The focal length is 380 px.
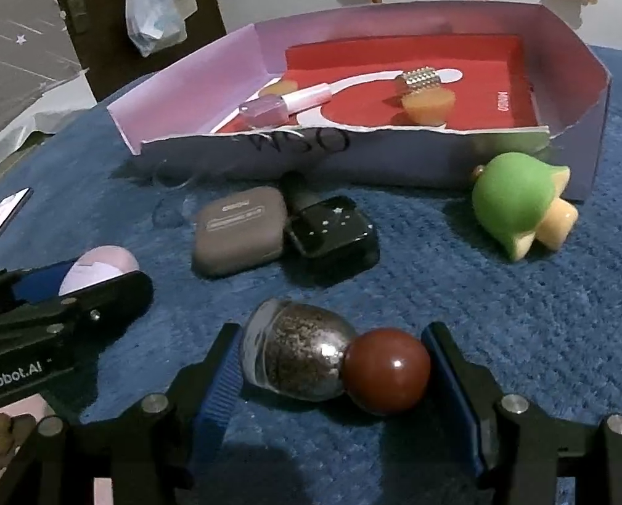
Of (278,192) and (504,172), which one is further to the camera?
(278,192)

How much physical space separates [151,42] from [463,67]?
1.00 meters

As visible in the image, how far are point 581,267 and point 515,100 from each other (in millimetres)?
169

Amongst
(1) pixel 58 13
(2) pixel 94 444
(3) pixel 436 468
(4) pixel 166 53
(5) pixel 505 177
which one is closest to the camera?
(2) pixel 94 444

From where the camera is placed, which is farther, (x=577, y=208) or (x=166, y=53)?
(x=166, y=53)

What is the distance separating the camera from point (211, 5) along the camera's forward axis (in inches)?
51.21

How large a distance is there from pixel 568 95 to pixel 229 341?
243mm

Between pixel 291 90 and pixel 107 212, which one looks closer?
pixel 107 212

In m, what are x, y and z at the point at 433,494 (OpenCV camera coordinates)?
(0.036, 0.074, 0.093)

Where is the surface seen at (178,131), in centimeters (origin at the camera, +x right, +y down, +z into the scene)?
(-12.0, -10.7, 31.3)

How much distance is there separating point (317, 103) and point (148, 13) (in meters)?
0.97

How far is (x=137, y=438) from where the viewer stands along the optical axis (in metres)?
0.07

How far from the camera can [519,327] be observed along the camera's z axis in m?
0.12

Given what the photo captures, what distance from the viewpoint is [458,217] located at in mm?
173

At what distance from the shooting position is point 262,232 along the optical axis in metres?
0.18

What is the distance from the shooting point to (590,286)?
125 millimetres

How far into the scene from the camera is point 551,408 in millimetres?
99

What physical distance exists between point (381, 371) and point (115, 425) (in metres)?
0.07

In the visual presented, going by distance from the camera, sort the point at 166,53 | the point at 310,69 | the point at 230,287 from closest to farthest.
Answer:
the point at 230,287 → the point at 310,69 → the point at 166,53

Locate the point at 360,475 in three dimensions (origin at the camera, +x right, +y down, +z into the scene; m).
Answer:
(0.015, 0.071, 0.104)

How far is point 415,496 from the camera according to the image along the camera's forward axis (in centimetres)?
9.4

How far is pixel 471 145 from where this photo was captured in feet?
0.51

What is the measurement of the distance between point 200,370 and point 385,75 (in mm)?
326
